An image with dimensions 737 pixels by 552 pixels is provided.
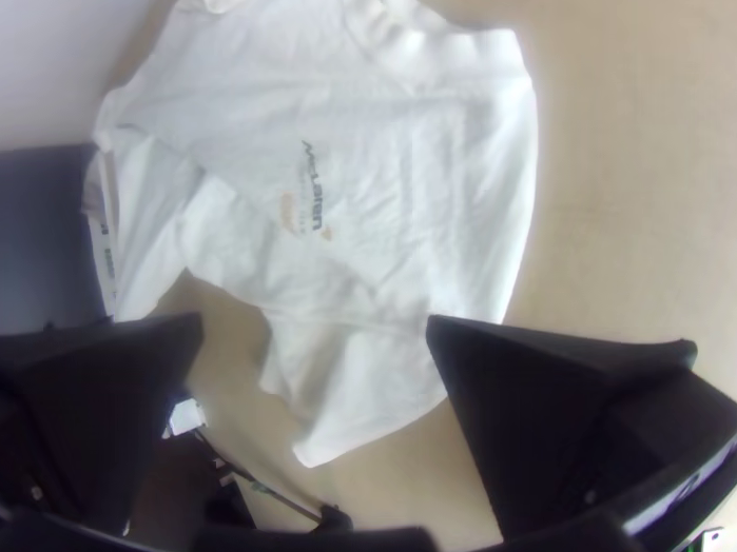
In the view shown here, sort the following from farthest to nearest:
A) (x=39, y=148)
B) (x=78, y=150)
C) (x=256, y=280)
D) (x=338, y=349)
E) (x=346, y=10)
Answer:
1. (x=78, y=150)
2. (x=39, y=148)
3. (x=256, y=280)
4. (x=338, y=349)
5. (x=346, y=10)

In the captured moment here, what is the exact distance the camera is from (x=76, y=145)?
118.8 centimetres

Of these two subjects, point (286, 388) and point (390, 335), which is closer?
point (390, 335)

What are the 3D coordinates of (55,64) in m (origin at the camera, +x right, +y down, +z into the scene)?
(-0.778, -0.515, 0.531)

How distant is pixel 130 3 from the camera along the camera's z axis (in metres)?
0.444

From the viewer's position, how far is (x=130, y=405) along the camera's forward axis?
6.4 centimetres

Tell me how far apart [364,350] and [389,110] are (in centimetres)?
16.8

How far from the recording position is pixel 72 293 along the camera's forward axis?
120.0 cm

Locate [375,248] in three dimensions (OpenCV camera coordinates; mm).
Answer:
(5, -18, 230)

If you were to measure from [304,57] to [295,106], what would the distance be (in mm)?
39

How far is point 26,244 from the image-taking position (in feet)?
3.371

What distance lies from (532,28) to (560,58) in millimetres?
23

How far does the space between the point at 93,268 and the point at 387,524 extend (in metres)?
1.147

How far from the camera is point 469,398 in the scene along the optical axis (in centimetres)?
8.9

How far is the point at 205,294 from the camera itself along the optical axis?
1.385 ft

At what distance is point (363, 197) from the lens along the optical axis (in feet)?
0.746

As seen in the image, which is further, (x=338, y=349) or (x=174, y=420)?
(x=174, y=420)

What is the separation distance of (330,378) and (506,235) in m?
0.167

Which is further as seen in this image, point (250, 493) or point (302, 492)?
point (250, 493)

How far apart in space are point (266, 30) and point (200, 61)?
0.345 ft

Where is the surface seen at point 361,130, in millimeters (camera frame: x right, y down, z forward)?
(-3, -93, 220)

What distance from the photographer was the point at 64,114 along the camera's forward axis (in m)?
0.841

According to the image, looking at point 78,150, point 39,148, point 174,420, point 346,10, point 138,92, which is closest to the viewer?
point 346,10
